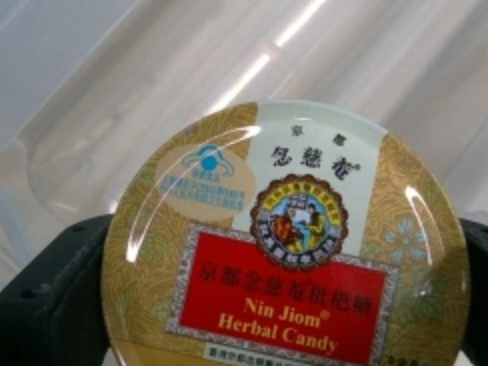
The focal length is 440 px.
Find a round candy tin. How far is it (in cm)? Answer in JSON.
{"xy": [287, 259], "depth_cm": 7.9}
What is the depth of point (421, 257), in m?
0.079
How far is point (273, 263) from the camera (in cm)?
7.9
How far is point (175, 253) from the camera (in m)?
0.079
